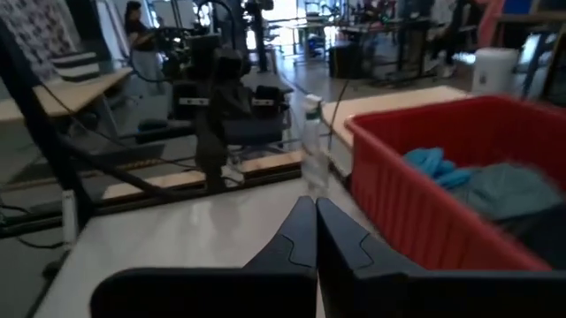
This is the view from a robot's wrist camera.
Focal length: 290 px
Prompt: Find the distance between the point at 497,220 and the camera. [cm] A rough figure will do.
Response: About 49 cm.

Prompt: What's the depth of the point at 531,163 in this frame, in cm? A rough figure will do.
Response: That's 65 cm.

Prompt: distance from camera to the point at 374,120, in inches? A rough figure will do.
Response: 27 in from the camera.

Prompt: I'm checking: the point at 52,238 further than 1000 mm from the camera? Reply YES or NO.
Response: NO

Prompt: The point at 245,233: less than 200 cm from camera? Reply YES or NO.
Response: YES

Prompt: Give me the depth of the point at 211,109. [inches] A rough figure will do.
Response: It's roughly 19 in from the lens.

